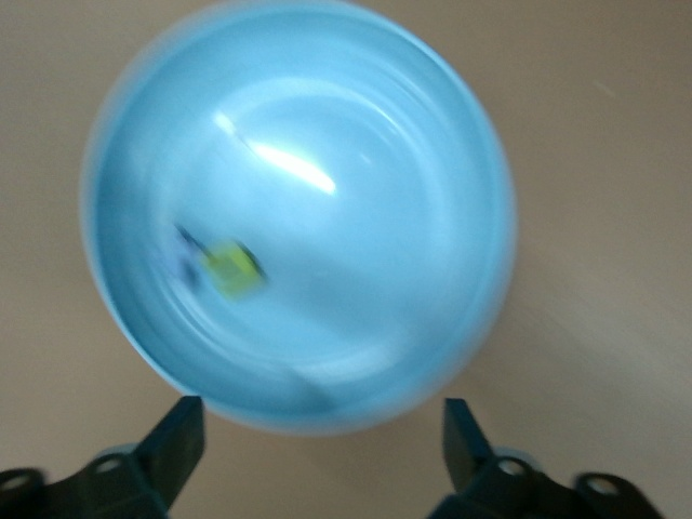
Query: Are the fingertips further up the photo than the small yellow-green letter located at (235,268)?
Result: No.
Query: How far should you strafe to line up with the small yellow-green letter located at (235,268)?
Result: Close to 48 mm left.
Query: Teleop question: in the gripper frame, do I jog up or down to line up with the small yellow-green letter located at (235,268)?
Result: It's up in the gripper's frame.
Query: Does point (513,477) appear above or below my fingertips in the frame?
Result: In the frame, point (513,477) is below the fingertips.
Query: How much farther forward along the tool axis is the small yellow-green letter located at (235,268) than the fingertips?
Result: Estimated 54 mm.
